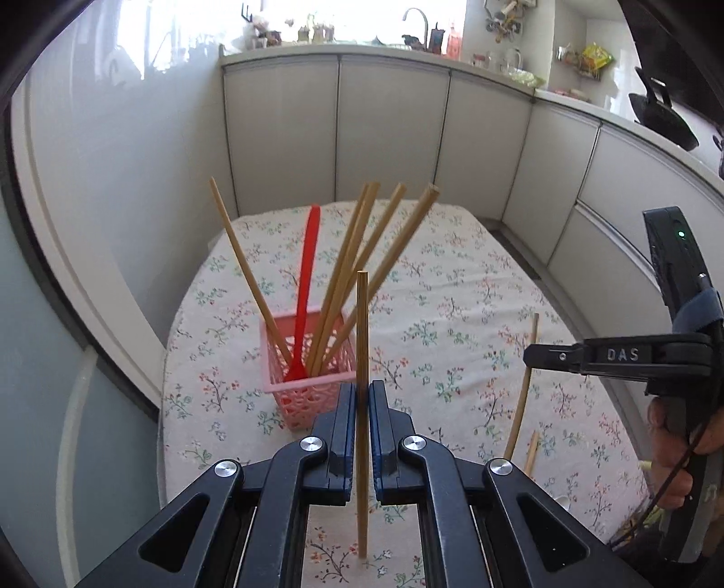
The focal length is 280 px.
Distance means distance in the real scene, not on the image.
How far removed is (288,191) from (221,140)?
347 mm

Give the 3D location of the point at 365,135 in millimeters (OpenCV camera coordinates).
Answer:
(7, -667, 867)

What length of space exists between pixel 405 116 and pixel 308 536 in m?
1.150

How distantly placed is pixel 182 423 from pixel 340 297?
22.5 centimetres

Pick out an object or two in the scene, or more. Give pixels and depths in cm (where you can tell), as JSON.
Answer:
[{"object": "pink perforated basket", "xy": [297, 400], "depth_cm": 21.9}, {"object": "floral tablecloth", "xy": [453, 317], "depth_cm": 39.5}, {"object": "white spoon", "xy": [561, 500]}, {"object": "bamboo chopstick", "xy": [362, 326], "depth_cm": 12.6}, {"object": "red spoon", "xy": [308, 272], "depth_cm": 23.8}]

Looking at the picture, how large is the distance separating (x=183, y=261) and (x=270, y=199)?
0.551 meters

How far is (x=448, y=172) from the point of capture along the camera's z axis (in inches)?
39.86

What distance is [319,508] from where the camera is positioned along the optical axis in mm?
215

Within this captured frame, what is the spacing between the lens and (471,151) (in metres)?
0.946

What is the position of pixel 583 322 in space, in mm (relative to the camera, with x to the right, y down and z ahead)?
(809, 17, 797)

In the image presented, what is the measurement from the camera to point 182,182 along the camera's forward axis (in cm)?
52.2

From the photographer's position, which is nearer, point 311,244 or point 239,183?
point 311,244

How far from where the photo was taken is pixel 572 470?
9.22 inches

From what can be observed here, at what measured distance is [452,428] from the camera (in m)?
0.281

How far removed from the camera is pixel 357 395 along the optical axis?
0.119 meters

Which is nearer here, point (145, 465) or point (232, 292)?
point (145, 465)

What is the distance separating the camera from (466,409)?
0.297 meters

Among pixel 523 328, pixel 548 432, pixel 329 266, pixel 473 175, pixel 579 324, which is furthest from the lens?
pixel 473 175
